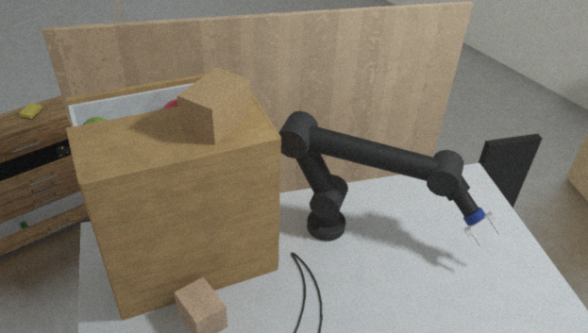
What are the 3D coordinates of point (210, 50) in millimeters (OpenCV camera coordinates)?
(-257, -361, 1770)

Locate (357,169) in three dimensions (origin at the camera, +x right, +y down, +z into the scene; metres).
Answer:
(0.260, 0.012, 2.274)

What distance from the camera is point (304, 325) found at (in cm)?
143.6

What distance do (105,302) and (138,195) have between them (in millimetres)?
434

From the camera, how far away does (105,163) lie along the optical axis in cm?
117.7

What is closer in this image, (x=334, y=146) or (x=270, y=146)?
(x=270, y=146)

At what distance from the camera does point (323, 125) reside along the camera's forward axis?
2079mm

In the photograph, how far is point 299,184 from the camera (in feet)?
7.382

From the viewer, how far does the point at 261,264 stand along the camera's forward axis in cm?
152.5

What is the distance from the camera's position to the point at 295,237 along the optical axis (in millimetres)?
1665

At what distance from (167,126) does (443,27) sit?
1.101 metres

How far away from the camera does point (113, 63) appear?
1724mm

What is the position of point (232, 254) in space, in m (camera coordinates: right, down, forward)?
(-0.158, 0.227, 1.447)

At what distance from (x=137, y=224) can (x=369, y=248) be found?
0.696 metres

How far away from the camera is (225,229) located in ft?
4.517

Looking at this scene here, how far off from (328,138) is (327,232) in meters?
0.315

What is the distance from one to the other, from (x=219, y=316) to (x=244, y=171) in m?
0.378

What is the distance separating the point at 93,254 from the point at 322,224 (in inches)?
25.52

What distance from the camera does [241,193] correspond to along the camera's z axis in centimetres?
132.1
